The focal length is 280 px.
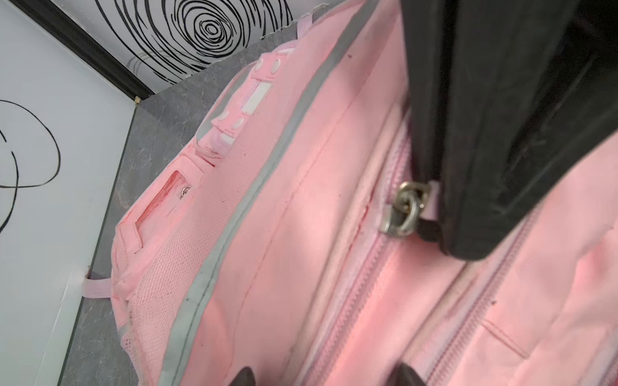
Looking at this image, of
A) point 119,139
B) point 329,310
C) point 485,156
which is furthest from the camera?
point 119,139

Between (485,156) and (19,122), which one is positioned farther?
(19,122)

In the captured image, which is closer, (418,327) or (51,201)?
(418,327)

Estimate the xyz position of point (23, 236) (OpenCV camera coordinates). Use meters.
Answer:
(-0.393, 0.058, 0.415)

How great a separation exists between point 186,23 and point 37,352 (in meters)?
0.525

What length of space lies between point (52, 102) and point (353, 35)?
572 millimetres

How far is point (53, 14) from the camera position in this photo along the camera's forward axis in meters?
0.512

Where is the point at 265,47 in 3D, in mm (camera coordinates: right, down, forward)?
(-68, -216, 480)

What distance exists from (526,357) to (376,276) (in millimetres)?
70

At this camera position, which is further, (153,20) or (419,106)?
(153,20)

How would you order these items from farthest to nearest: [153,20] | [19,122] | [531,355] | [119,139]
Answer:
[119,139]
[153,20]
[19,122]
[531,355]

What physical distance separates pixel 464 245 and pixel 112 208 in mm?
542

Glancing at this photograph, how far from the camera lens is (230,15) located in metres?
0.529

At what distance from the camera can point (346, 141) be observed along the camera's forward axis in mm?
102

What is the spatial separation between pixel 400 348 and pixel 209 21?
0.596 metres

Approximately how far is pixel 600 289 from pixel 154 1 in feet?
2.108

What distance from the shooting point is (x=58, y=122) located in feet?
1.634

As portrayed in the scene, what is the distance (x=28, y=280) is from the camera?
0.406 metres

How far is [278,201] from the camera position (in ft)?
0.366

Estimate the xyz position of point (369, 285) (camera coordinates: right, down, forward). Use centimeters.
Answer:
(1.8, 2.6, 8.1)

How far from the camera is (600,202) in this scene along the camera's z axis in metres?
0.099

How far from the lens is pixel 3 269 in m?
0.389

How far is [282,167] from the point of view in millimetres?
119
